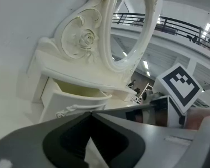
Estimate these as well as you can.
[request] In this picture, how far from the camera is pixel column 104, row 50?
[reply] 334 mm.
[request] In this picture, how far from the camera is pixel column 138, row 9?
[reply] 3196 mm.
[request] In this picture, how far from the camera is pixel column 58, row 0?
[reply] 146 mm.
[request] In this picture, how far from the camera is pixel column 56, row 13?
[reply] 165 mm.
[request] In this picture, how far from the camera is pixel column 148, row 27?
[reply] 579 mm.
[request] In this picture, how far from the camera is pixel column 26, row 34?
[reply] 140 mm.
